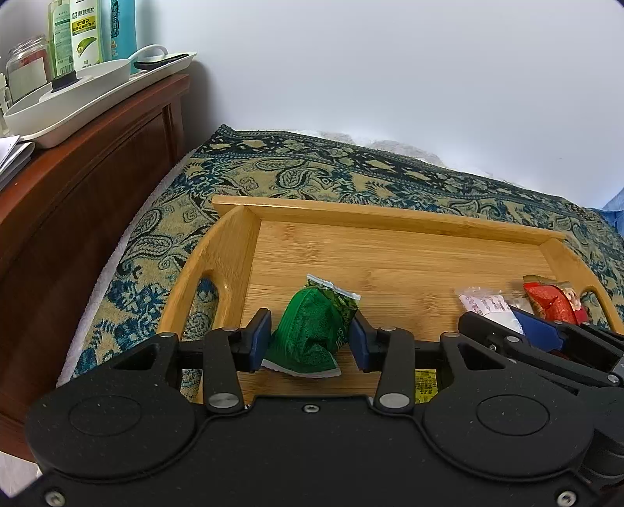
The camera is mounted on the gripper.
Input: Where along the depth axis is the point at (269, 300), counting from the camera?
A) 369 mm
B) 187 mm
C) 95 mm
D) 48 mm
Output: B) 187 mm
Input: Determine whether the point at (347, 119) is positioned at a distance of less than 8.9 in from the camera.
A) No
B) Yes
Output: A) No
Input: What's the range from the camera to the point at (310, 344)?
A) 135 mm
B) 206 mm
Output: A) 135 mm
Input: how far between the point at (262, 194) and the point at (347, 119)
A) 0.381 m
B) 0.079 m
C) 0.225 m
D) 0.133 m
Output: C) 0.225 m
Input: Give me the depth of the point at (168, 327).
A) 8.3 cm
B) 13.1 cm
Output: B) 13.1 cm
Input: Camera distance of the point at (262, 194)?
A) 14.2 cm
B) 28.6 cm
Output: B) 28.6 cm
